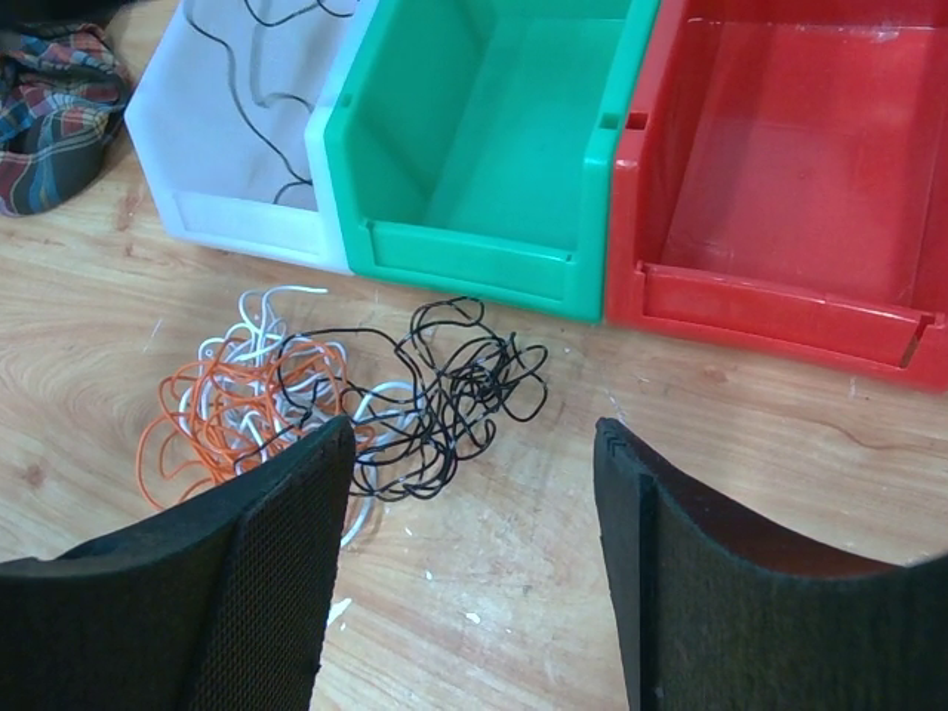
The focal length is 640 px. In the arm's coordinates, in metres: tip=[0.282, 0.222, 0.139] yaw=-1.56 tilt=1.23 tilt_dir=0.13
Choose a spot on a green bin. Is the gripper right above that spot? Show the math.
Green bin: pixel (471, 252)
Where the gripper would land: (580, 499)
Offset right in the image ≈ -0.033 m
Offset up in the image ≈ 0.096 m
Image right, in the arm's axes = (cos(yaw), sin(yaw)) = (cos(-1.56), sin(-1.56)) = (0.011, -1.000)
Image up, in the arm's axes = (-sin(yaw), cos(yaw)) = (1.000, 0.011)
Move = offset right × image right + offset up × image up = -0.033 × (0.011, -1.000) + 0.096 × (1.000, 0.011) = (0.096, 0.034) m
Goal = tip + move = (0.282, 0.222) + (0.096, 0.034) = (0.378, 0.256) m
Distance to move = √(0.096² + 0.034²) = 0.102 m
Lined up (within 0.02 m)? 0.102 ≥ 0.02, so no
